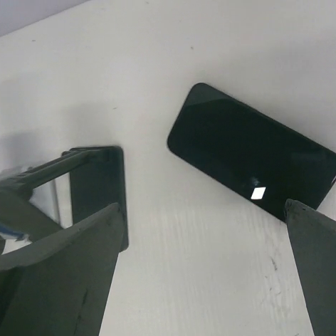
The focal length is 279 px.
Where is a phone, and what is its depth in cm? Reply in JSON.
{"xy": [255, 157], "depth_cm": 24.0}
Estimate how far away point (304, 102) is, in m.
0.23
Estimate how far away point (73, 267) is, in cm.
9.3
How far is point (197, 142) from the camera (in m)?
0.26
